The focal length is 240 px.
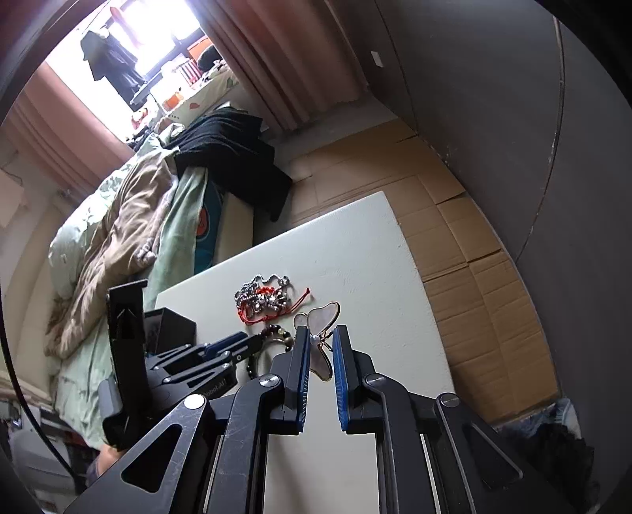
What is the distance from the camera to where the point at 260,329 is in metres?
0.26

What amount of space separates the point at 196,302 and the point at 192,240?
0.31 metres

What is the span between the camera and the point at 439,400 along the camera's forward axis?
0.212 feet

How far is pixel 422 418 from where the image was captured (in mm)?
62

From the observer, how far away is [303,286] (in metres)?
0.26

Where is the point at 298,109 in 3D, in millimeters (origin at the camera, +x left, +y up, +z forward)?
(135, 1016, 1280)

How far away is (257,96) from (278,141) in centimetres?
38.0

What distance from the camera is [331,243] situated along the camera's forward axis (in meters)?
0.27

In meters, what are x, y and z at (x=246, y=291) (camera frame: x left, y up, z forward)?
(0.091, -0.024, 0.292)

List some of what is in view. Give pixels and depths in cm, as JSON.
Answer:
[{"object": "gold-rimmed butterfly ornament", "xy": [322, 316], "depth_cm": 15.6}]

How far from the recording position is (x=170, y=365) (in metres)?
0.19

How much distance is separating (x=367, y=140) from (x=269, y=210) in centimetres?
60.1

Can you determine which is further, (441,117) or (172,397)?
(441,117)

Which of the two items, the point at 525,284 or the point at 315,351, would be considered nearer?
the point at 315,351

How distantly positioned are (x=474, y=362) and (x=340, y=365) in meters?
0.58

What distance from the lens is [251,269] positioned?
0.31m

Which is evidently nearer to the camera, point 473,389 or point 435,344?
point 435,344

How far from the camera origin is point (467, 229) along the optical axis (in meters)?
0.65
